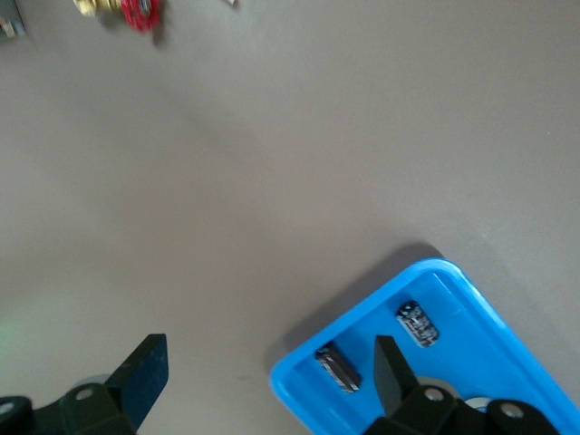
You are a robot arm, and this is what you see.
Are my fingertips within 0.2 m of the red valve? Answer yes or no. no
